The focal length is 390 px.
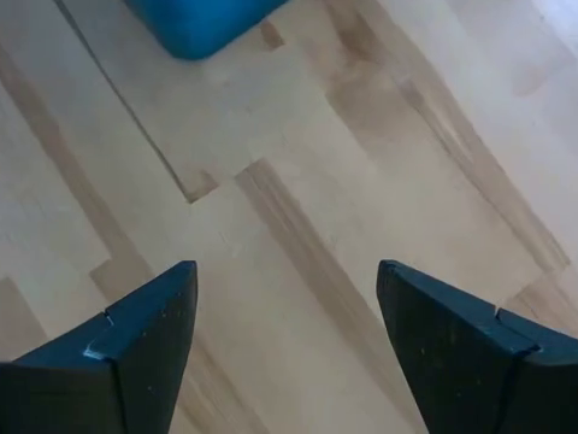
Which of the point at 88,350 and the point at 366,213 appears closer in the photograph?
the point at 88,350

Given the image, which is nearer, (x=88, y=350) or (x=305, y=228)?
(x=88, y=350)

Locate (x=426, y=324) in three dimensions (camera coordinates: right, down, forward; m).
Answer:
(0.028, 0.022, 0.083)

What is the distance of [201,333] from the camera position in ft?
0.59

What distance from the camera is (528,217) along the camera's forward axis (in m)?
0.21

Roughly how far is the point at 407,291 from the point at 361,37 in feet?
0.54

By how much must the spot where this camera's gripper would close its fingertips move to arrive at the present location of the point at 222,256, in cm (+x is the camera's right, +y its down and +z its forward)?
(-3.4, 0.0, 7.7)

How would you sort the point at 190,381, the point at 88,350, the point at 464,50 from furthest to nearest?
the point at 464,50 > the point at 190,381 > the point at 88,350

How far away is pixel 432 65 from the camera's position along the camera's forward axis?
21.5cm

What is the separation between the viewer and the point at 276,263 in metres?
0.19

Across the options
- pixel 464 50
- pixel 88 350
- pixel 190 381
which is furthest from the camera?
pixel 464 50

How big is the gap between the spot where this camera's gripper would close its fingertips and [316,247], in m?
0.09

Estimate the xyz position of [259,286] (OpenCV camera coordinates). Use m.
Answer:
(-0.014, 0.033, 0.187)

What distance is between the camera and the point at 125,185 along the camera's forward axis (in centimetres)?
18.4

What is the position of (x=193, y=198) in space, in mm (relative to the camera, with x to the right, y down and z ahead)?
(-47, -9, 188)

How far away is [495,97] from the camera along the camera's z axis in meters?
0.22

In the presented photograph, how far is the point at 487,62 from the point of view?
21.9 centimetres

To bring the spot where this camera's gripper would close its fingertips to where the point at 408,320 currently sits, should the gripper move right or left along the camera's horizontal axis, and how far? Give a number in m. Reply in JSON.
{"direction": "right", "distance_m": 0.025}

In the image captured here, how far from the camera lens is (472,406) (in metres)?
0.07

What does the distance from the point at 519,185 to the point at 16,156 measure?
9.98 inches

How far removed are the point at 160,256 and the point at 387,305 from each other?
11.8 centimetres

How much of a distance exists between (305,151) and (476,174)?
3.54 inches

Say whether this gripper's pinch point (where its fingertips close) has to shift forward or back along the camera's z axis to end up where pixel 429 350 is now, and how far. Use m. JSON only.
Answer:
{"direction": "back", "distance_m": 0.027}

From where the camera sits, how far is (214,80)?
0.20m

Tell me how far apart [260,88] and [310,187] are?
2.22 inches

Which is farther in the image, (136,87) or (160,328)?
(136,87)
